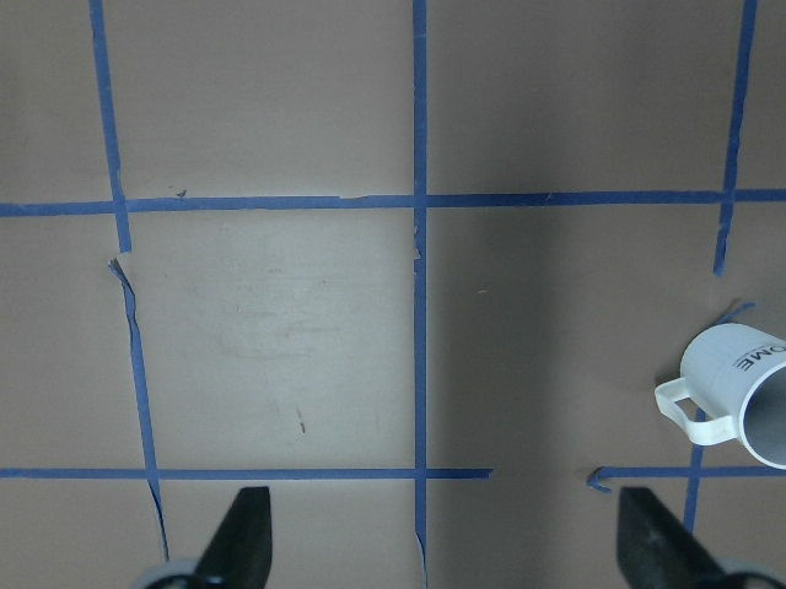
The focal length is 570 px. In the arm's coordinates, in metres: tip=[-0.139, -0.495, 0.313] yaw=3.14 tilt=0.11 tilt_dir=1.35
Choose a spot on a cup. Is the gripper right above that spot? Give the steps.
Cup: at (732, 374)
Spot straight below the gripper: (420, 286)
Error right in the picture ~ 0.222 m
Error up in the picture ~ -0.052 m
Picture right, in the arm's axes = (cos(yaw), sin(yaw)) = (cos(3.14), sin(3.14)) = (-1.000, 0.002)
Picture up, in the arm's axes = (-sin(yaw), cos(yaw)) = (-0.002, -1.000)
Move = error right * picture right + error up * picture up = 0.222 * (-1.000, 0.002) + (-0.052) * (-0.002, -1.000) = (-0.222, 0.052) m
Target = tip + move = (-0.139, -0.495) + (-0.222, 0.052) = (-0.361, -0.443) m
Distance to move = sqrt((-0.222)**2 + 0.052**2) = 0.228 m
Lined up (within 0.02 m)? 0.228 >= 0.02, so no
